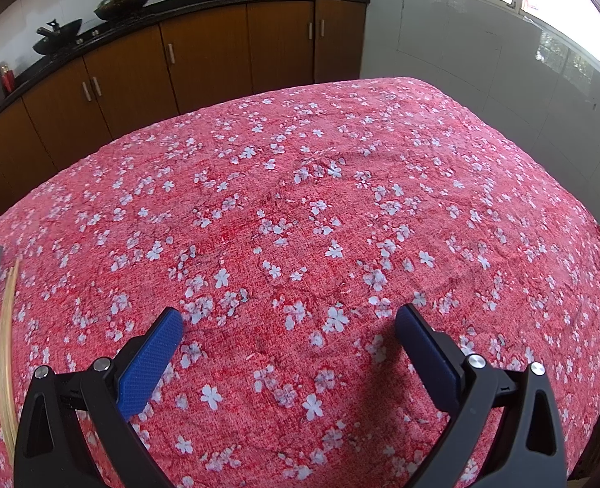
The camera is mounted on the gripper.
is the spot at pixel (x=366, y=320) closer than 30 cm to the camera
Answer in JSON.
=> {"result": true}
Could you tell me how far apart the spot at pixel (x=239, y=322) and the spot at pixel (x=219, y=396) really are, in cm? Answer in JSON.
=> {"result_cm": 3.6}
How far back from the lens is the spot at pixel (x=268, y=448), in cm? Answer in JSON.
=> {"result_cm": 7.8}
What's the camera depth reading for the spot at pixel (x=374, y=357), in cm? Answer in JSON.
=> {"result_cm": 10.4}
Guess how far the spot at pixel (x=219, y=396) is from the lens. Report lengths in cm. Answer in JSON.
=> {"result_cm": 9.1}
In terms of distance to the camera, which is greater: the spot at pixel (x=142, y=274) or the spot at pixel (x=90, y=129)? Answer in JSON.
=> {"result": "spot at pixel (x=90, y=129)"}
